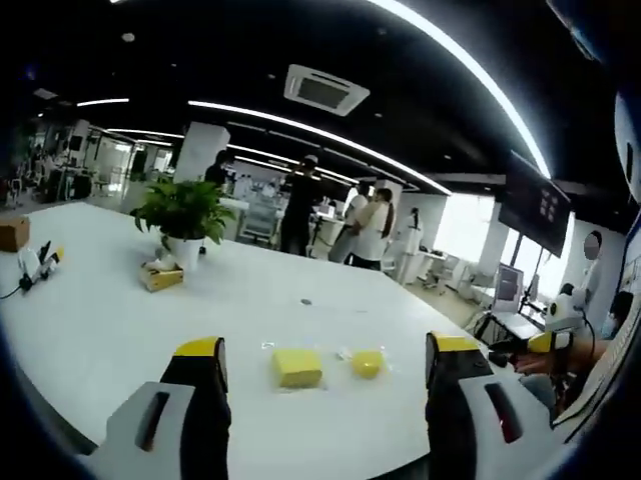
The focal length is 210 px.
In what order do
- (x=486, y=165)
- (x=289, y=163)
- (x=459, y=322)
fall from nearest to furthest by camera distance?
(x=459, y=322) → (x=486, y=165) → (x=289, y=163)

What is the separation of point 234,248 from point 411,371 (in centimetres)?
98.7

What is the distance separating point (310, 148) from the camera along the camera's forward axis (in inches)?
234.63

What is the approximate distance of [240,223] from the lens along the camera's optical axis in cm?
325.0

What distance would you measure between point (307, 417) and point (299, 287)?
59.2 cm

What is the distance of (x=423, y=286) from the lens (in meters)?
4.539

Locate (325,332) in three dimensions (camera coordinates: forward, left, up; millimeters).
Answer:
(568, -1, -265)

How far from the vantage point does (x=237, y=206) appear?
3166mm

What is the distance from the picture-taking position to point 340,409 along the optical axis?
0.985ft

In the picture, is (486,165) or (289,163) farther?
(289,163)

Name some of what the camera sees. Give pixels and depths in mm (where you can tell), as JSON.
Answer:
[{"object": "white tabletop", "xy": [120, 320]}, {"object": "small yellow box", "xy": [160, 277], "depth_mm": 457}, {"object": "smaller rounded yellow silicone block", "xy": [367, 364], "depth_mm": 411}, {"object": "squarish yellow silicone block", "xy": [297, 367], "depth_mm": 347}, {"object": "white pot", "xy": [184, 252], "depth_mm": 576}]

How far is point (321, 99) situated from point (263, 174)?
459.8cm

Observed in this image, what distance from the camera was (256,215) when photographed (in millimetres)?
3316

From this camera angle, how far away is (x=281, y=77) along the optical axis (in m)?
2.305

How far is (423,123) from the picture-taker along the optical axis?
8.847ft

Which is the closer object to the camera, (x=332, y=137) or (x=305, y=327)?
(x=305, y=327)

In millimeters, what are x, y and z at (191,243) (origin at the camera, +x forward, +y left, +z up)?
(589, 428, -11)

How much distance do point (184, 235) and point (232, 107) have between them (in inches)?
164.11
